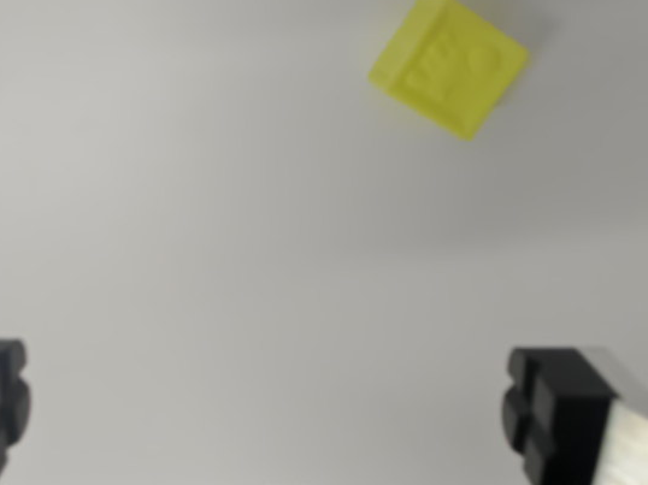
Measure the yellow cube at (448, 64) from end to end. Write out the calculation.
Physical span: about 6.4 cm
Edges: (398, 31), (498, 98)
Span in pixels = sqrt((498 - 398)^2 + (98 - 31)^2) = 120 px
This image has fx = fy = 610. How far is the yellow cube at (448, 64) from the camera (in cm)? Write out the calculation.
Depth = focal length * physical span / span in pixels = 610 * 6.4 / 120 = 32.5 cm
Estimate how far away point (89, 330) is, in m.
0.411
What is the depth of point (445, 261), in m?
0.399
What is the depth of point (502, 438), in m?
0.441
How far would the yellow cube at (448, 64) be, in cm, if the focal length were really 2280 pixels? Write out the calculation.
Depth = focal length * physical span / span in pixels = 2280 * 6.4 / 120 = 121.6 cm
